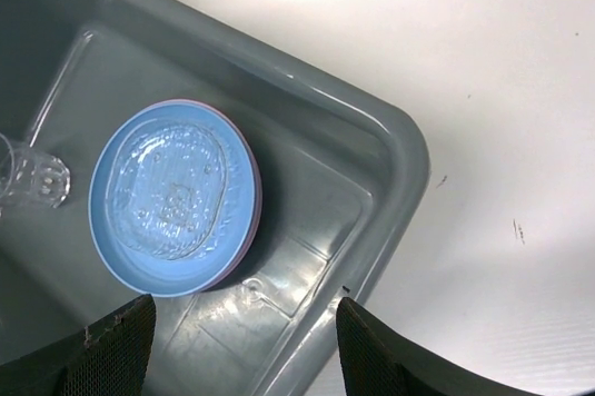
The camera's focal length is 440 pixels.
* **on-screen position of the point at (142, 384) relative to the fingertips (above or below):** below
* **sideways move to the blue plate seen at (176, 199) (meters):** 0.085 left
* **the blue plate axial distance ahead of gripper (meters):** 0.254
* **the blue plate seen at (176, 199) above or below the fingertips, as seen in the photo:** above
